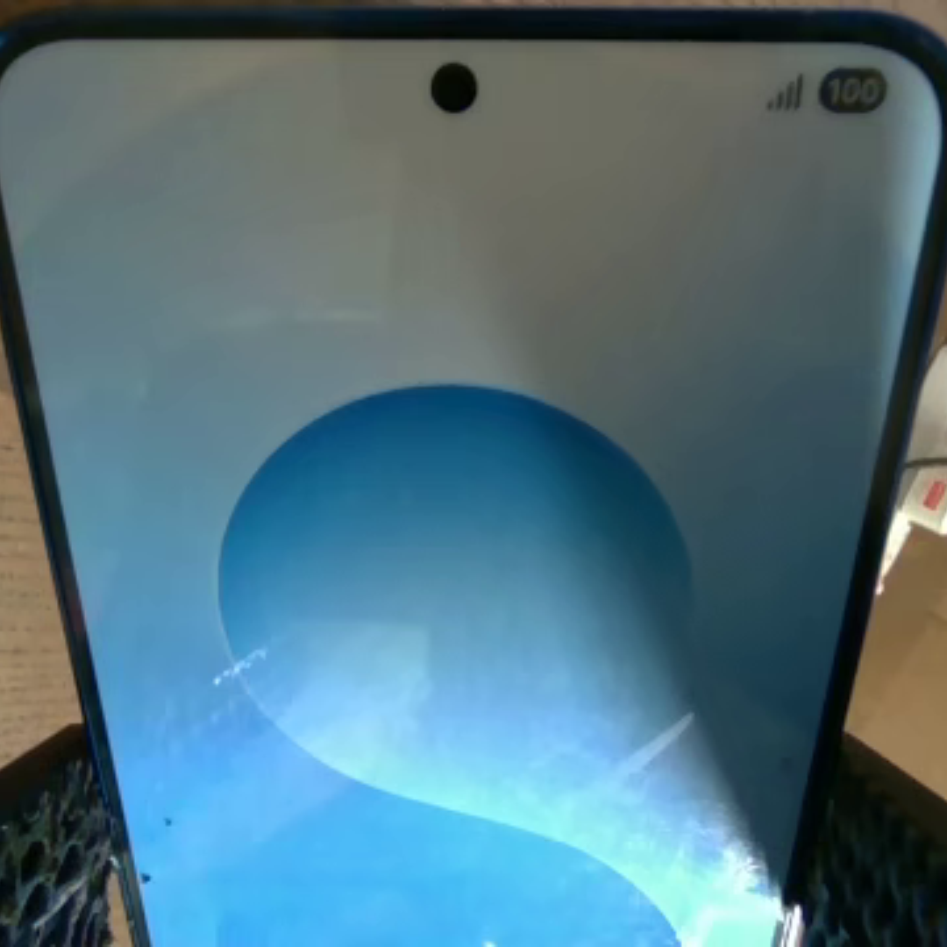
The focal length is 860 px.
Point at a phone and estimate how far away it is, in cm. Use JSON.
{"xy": [469, 277], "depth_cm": 6.6}
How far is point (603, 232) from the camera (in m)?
0.065
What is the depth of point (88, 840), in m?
0.086
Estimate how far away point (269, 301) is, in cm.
6.7
